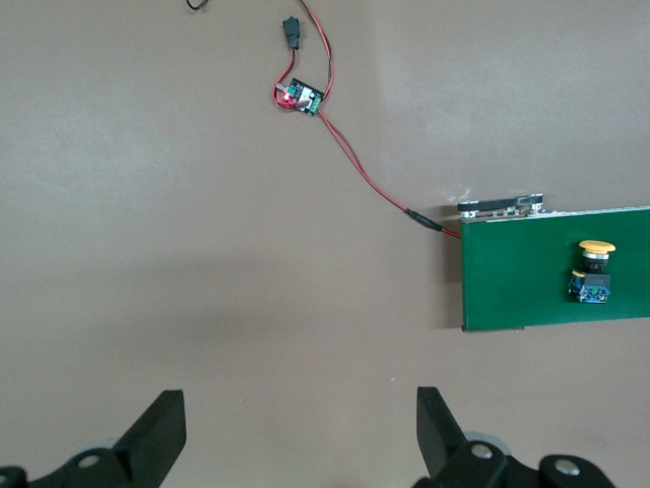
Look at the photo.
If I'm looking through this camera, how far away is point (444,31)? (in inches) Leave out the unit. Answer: 21.0
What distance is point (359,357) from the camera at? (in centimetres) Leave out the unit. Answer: 62.1
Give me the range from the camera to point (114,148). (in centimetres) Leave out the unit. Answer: 57.3
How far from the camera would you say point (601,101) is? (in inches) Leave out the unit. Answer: 21.5
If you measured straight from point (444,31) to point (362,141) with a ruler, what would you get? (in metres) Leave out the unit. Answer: 0.184
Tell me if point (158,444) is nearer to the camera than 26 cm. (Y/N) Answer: Y
